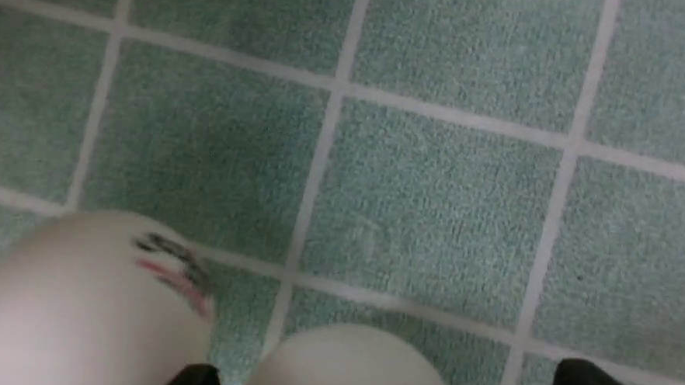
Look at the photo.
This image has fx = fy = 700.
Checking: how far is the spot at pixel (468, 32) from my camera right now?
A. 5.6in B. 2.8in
A. 5.6in
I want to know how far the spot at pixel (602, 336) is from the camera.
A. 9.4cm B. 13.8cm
B. 13.8cm
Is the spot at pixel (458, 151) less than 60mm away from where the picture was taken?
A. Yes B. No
B. No
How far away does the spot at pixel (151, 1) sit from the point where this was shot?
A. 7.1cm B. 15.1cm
B. 15.1cm
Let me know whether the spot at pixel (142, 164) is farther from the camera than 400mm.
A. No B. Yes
A. No
